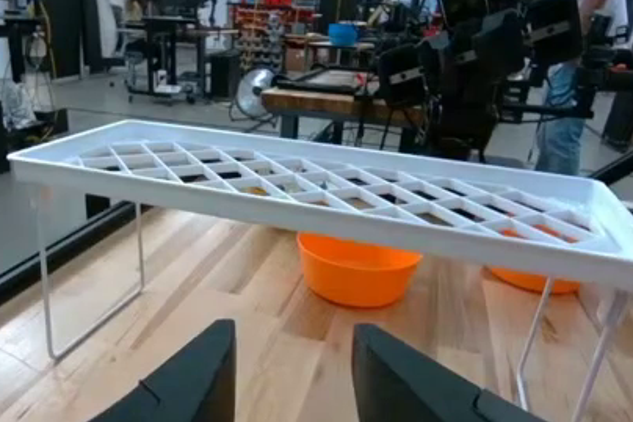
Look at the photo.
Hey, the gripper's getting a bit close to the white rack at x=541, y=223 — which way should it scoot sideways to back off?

Left

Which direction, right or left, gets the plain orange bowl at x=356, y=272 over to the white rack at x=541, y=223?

Right

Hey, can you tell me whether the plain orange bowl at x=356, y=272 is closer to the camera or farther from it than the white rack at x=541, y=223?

Farther

